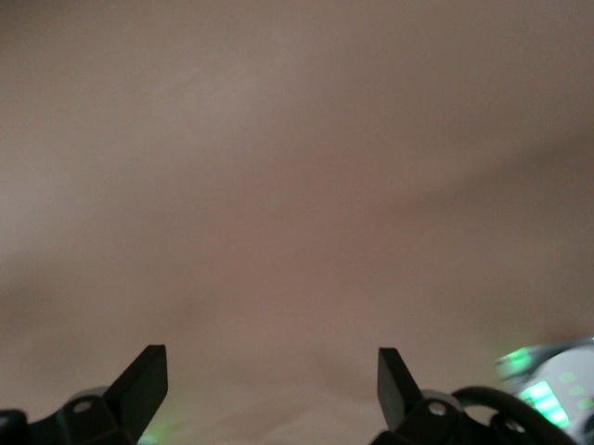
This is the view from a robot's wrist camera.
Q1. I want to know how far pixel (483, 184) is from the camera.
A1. 52.7 centimeters.

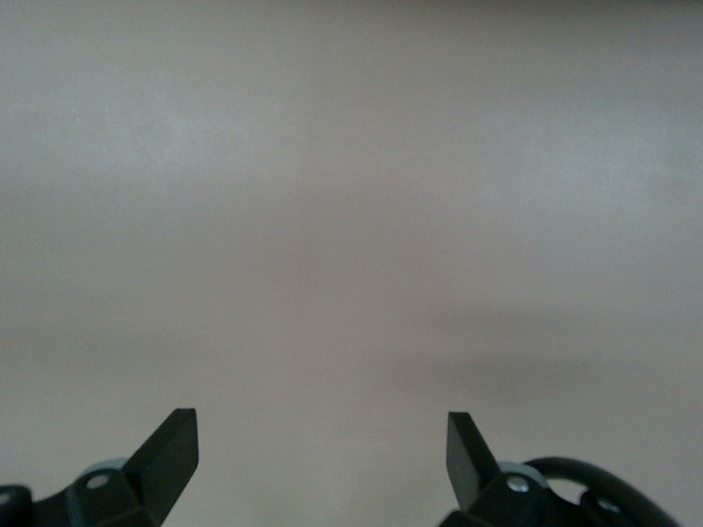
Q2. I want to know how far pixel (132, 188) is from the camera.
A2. 55.3 centimeters.

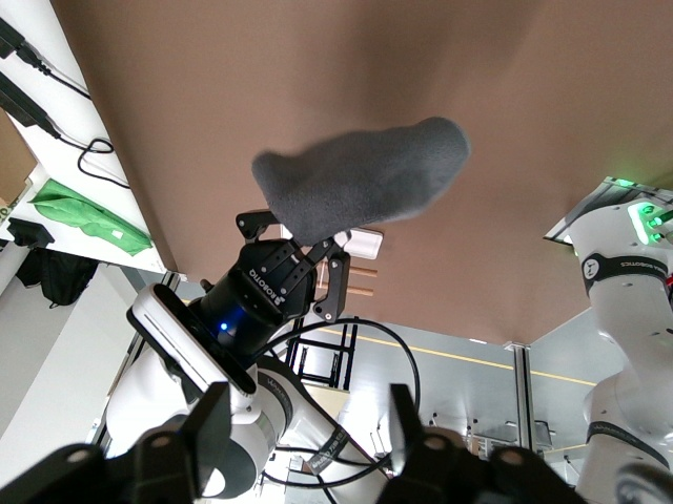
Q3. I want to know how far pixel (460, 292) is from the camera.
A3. 109.2 centimeters.

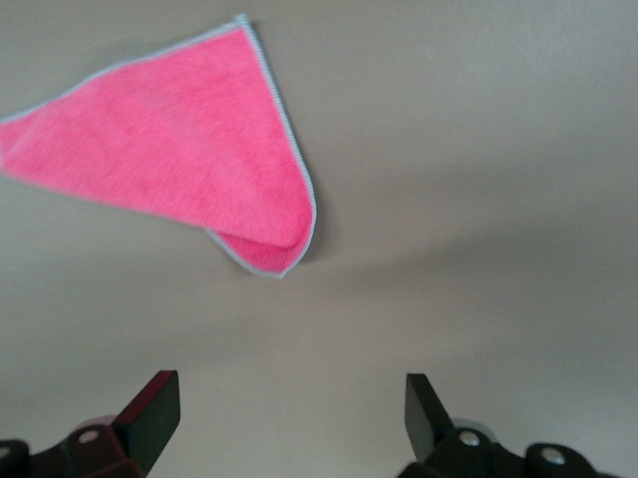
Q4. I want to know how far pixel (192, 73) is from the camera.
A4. 31.0 centimeters.

